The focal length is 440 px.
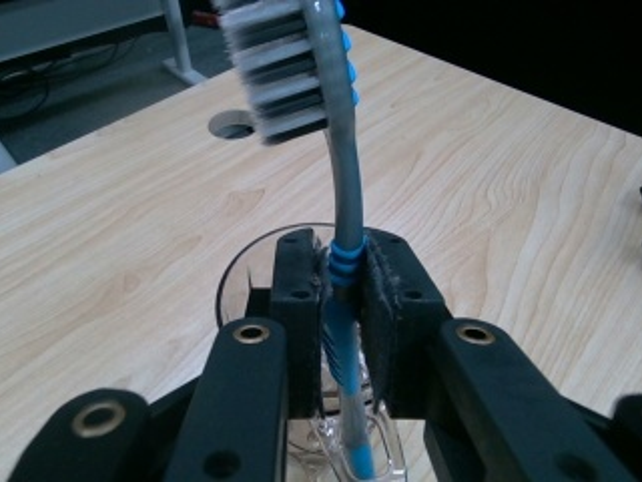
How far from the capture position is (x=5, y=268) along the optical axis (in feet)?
0.94

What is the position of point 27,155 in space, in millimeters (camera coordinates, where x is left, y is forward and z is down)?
(961, 1360, -279)

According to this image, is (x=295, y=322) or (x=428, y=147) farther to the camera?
(x=428, y=147)

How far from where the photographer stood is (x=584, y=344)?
271mm

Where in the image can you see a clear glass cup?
(271,264)

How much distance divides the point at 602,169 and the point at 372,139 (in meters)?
0.20

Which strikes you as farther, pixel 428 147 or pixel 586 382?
pixel 428 147

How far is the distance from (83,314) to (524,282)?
0.29 meters

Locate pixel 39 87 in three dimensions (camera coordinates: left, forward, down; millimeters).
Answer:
(1105, 1631, -602)

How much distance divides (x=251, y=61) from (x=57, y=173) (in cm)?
34.3

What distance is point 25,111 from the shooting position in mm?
1522

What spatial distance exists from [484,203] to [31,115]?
5.613 ft

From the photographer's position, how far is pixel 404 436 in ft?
0.75

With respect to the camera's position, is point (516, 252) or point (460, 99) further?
point (460, 99)

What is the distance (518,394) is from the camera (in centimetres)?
6.0

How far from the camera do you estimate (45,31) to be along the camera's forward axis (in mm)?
1274

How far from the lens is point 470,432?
2.38 inches

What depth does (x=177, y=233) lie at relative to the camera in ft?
1.04
